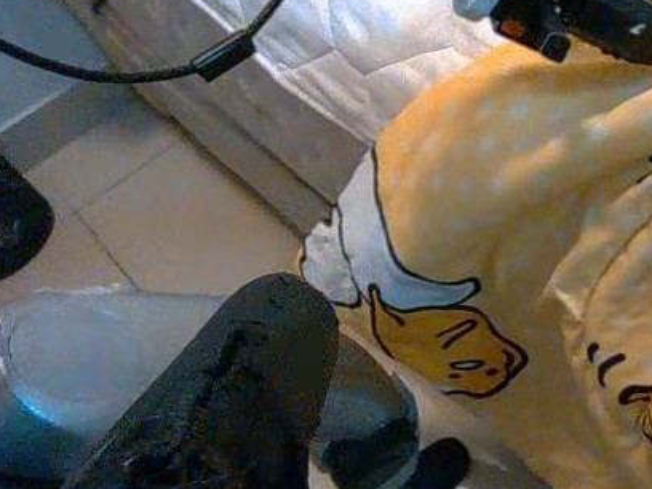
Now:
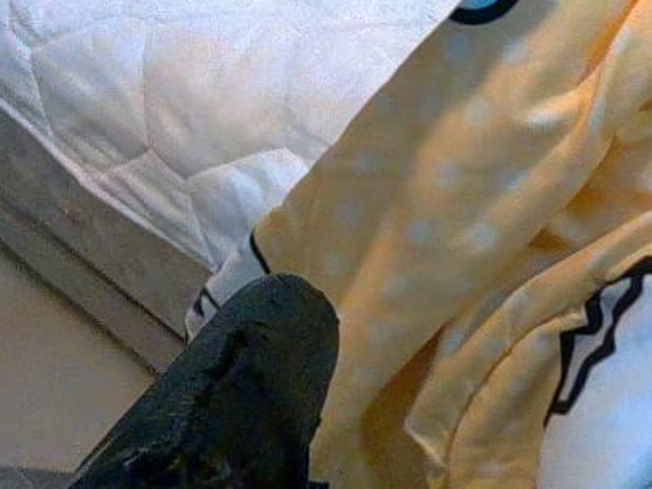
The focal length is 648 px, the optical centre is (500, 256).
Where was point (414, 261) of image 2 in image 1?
[568, 145]
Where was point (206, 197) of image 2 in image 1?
[383, 91]
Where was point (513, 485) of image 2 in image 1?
[639, 337]
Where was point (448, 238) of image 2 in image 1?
[598, 126]
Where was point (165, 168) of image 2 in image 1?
[347, 66]
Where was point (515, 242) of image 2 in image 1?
out of view
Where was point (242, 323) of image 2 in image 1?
on the gripper
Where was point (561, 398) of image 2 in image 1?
out of view
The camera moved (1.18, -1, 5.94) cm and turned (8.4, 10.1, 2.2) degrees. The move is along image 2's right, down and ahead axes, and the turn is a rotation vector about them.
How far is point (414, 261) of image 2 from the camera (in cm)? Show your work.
In image 1: (568, 145)
Lens distortion: small
Without the rotation = (568, 145) rotated by (-8.4, -10.1, -2.2) degrees = (451, 241)
Disparity in x = 451 - 414 = 37 px
Pixels from centre = 451 - 500 = -49 px
Depth = (focal length * move right - pixels from centre * move ahead) / disparity = (648 * 1.18 - (-49) * 5.94) / 37 = (764.64 - (-291.06)) / 37 = 1055.7 / 37 = 28.5 cm
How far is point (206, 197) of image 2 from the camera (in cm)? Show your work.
In image 1: (383, 91)
Lens distortion: small
Without the rotation = (383, 91) rotated by (-8.4, -10.1, -2.2) degrees = (260, 191)
Disparity in x = 260 - 206 = 54 px
Pixels from centre = 260 - 500 = -240 px
Depth = (focal length * move right - pixels from centre * move ahead) / disparity = (648 * 1.18 - (-240) * 5.94) / 54 = (764.64 - (-1425.6)) / 54 = 2190.24 / 54 = 40.6 cm
